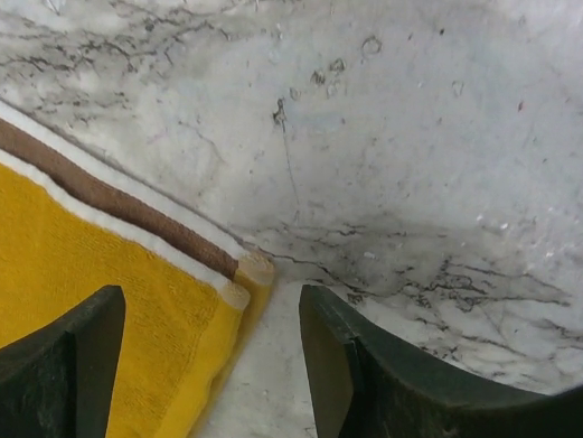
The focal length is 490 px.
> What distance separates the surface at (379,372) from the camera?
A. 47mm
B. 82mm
B. 82mm
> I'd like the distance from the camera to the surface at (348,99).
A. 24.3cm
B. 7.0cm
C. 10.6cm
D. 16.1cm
D. 16.1cm
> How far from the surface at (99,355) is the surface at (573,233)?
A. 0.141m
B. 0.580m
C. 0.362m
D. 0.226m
A. 0.141m
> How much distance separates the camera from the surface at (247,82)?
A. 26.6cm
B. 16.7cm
B. 16.7cm
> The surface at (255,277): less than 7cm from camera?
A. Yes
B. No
B. No
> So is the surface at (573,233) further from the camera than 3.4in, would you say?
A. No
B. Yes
B. Yes
